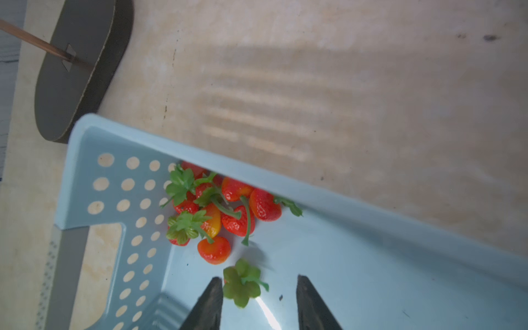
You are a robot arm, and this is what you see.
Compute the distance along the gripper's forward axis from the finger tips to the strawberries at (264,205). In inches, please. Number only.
1.6
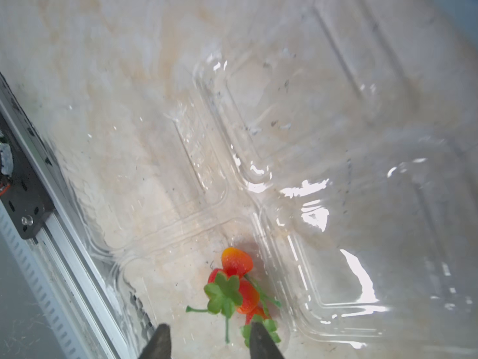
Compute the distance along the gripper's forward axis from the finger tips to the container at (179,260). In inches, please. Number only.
3.7
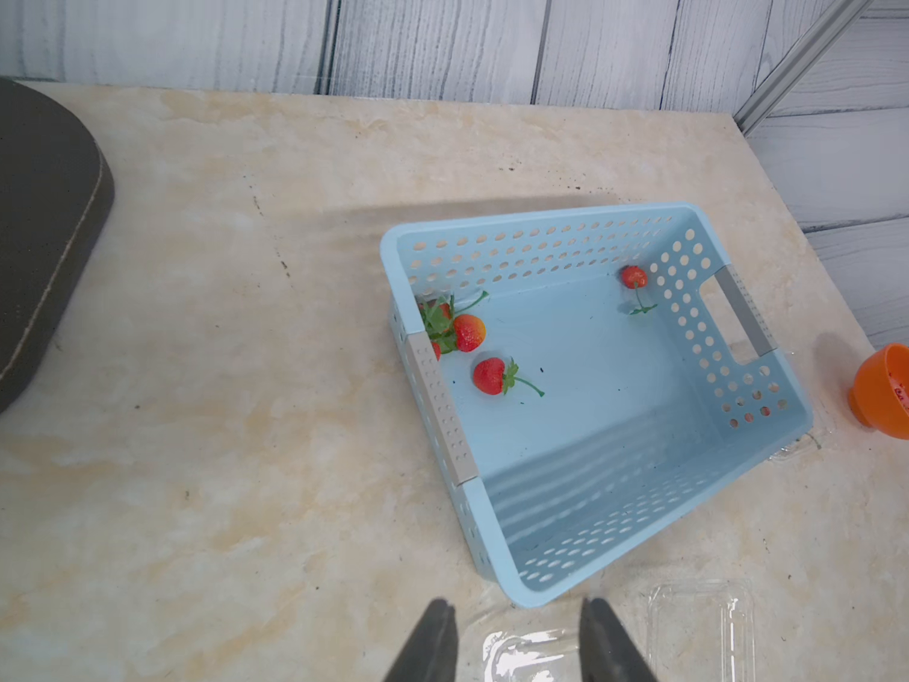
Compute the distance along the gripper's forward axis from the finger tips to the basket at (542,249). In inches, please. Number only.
10.1
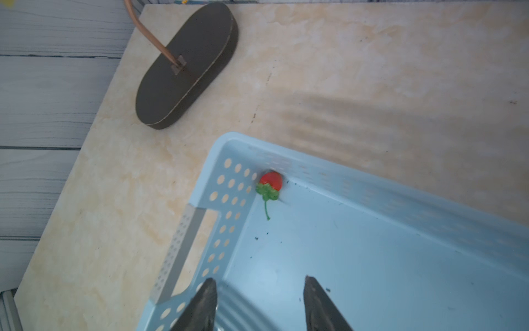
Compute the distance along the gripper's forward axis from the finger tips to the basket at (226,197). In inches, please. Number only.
3.1
